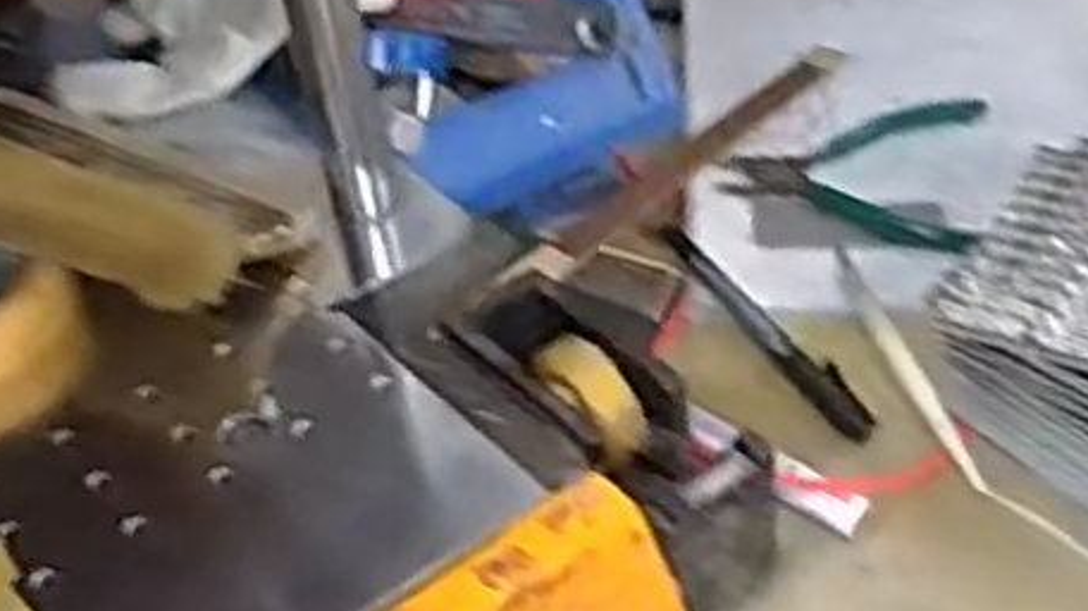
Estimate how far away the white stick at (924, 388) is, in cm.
56.8
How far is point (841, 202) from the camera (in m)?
0.649
